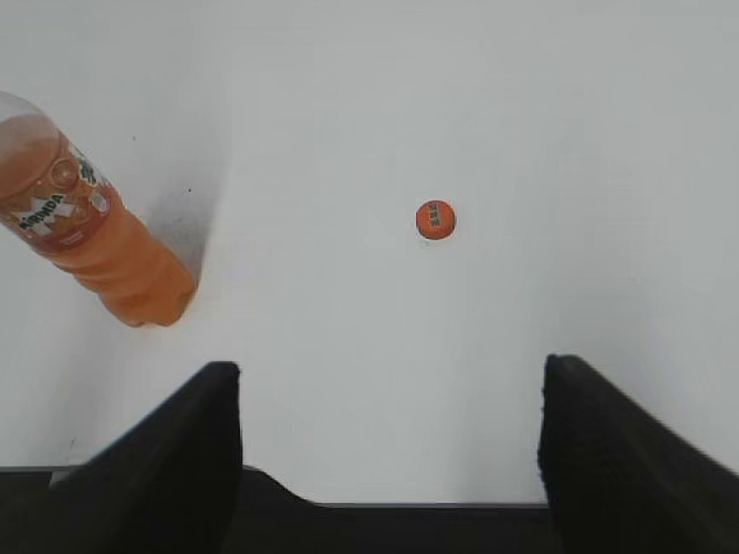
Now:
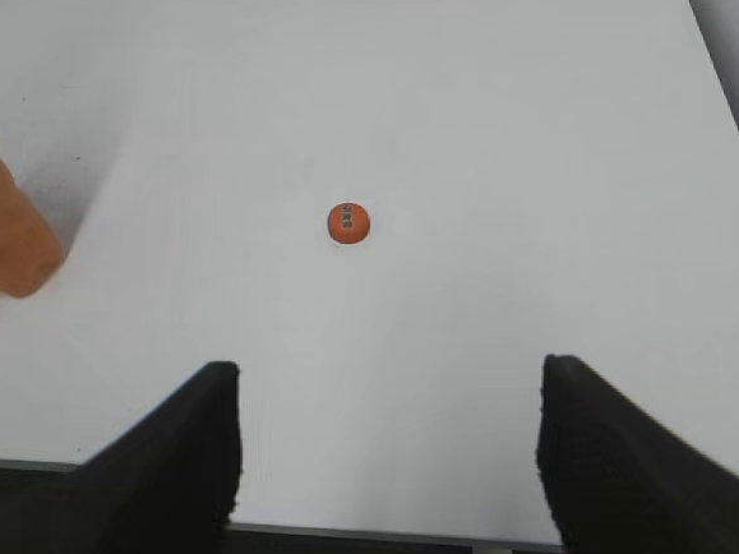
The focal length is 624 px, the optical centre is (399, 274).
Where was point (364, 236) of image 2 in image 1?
[451, 232]
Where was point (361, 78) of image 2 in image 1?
[430, 67]
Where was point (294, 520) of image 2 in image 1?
[421, 501]
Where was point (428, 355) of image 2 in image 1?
[523, 342]
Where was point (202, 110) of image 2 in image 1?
[288, 125]
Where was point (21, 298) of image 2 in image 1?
[167, 326]
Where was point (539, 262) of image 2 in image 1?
[624, 237]
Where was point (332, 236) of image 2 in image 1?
[422, 234]
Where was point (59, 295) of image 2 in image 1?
[198, 318]
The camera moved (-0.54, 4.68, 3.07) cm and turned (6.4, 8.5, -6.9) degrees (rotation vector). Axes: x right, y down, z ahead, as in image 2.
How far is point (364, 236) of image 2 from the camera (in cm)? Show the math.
Match in image 1: (451, 232)
Lens distortion: small
Without the rotation = (451, 232) rotated by (-6.4, -8.5, 6.9) degrees = (359, 303)
Parallax in y = 303 - 236 = 67 px
Pixels from centre = 303 - 274 = 29 px
Depth = (focal length × move down - pixels from centre × move ahead) / parallax = (624 × 4.68 - 29 × 3.07) / 67 = (2920.32 - 89.03) / 67 = 2831.29 / 67 = 42.3 cm
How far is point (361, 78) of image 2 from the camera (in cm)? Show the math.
Match in image 1: (430, 67)
Lens distortion: small
Without the rotation = (430, 67) rotated by (-6.4, -8.5, 6.9) degrees = (358, 141)
Parallax in y = 141 - 78 = 63 px
Pixels from centre = 141 - 274 = -133 px
Depth = (focal length × move down - pixels from centre × move ahead) / parallax = (624 × 4.68 - (-133) × 3.07) / 63 = (2920.32 - (-408.31)) / 63 = 3328.63 / 63 = 52.8 cm
